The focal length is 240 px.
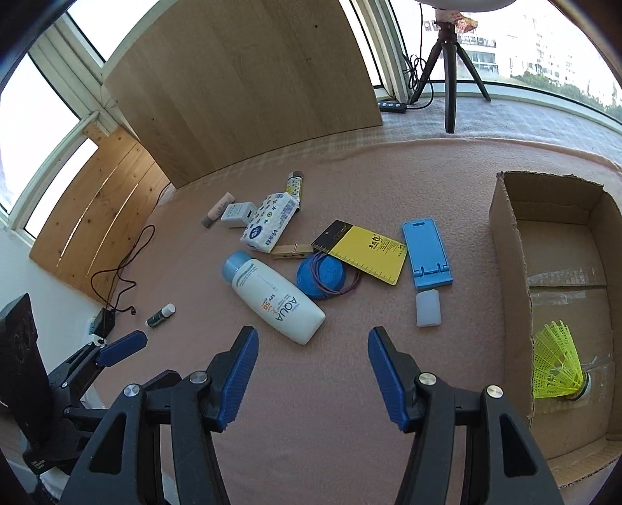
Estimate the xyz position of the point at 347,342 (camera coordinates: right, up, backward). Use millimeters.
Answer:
(32, -66, -210)

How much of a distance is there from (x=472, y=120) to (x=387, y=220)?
0.279m

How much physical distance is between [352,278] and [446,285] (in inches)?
3.67

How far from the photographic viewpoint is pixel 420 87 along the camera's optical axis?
31.2 cm

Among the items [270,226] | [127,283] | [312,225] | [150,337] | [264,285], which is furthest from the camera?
[127,283]

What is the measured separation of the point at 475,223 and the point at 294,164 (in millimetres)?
296

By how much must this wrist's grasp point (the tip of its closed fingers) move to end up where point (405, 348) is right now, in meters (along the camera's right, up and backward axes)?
(0.079, -0.031, -0.058)

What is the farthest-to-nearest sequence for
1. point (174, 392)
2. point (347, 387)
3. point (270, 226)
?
1. point (270, 226)
2. point (347, 387)
3. point (174, 392)

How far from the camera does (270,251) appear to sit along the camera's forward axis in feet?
0.926

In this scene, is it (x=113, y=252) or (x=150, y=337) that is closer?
(x=150, y=337)

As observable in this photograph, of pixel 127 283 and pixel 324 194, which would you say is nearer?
pixel 324 194

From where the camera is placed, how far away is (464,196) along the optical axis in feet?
0.748

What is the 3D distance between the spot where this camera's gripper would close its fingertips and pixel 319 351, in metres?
0.096

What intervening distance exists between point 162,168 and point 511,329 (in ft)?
2.461

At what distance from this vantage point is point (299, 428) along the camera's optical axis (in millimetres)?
186

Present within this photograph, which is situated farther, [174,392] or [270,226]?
[270,226]

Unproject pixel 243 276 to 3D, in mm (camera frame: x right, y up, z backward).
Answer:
(-76, -7, -258)

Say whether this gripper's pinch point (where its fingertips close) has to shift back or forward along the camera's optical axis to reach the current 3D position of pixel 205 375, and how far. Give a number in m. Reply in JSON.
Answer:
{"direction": "back", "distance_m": 0.055}

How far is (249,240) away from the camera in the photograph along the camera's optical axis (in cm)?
27.7

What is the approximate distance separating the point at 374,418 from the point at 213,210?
0.380 meters

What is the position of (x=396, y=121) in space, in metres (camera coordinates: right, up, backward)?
(0.149, 0.263, -0.346)

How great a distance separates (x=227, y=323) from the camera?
10.81 inches

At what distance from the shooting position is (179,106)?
363mm

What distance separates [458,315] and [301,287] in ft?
0.506

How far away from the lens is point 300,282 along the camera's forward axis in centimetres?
24.4

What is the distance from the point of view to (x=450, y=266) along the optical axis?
0.664 feet

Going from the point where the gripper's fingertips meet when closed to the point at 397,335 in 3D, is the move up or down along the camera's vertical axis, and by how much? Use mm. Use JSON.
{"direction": "down", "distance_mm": 21}
